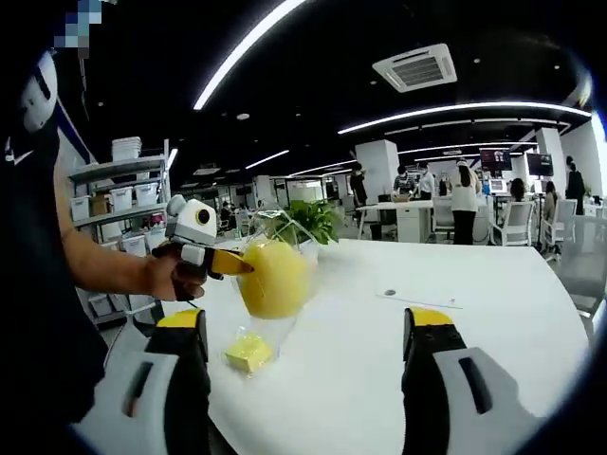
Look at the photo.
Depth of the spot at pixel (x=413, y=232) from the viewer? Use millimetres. 2929
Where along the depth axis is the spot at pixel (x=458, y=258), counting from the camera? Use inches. 28.1
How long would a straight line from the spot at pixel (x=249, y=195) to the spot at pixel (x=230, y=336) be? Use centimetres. 575.7
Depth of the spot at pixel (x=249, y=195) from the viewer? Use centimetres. 589.0
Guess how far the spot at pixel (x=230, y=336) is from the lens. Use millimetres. 451
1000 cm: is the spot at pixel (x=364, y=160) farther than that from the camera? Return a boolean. False
